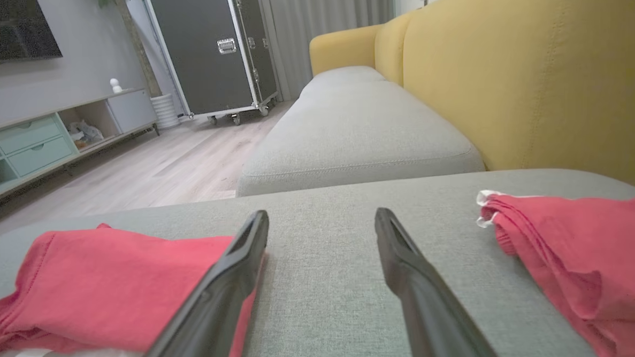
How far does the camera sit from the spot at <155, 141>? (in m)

2.6 meters.

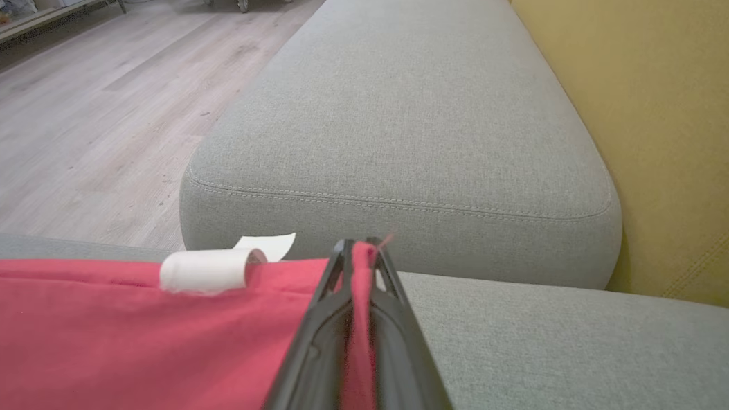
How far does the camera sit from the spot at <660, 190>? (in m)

0.4 meters.

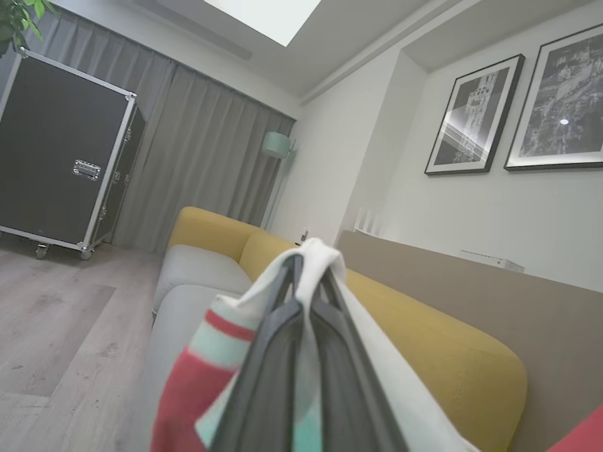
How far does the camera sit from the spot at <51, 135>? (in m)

2.0 meters.

